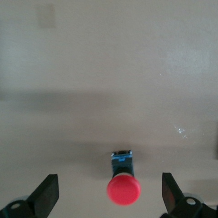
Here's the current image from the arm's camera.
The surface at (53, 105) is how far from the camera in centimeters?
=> 25.9 centimeters
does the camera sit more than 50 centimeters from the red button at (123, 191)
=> no
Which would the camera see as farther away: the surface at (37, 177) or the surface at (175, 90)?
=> the surface at (37, 177)
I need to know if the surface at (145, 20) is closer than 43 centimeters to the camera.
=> yes
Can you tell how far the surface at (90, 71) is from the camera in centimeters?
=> 24.7 centimeters
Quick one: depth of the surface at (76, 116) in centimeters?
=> 26.0 centimeters
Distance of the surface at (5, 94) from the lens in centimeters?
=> 26.0 centimeters
